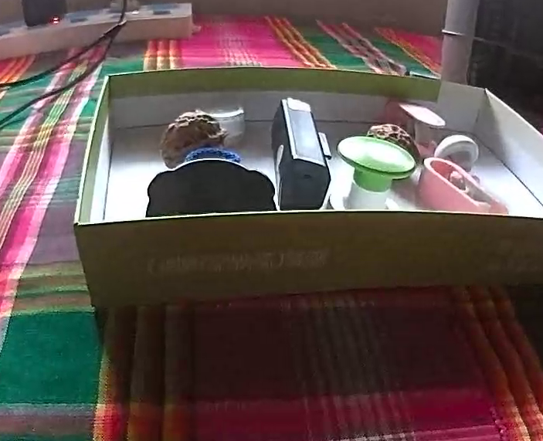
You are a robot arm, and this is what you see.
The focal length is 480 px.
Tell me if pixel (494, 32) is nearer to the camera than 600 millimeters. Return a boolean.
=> true
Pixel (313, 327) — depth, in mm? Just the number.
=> 159
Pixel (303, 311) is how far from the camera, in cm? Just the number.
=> 16.5
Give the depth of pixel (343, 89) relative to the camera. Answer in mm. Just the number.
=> 282
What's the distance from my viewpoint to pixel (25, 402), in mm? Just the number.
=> 123
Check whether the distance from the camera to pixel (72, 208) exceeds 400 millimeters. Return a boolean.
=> false
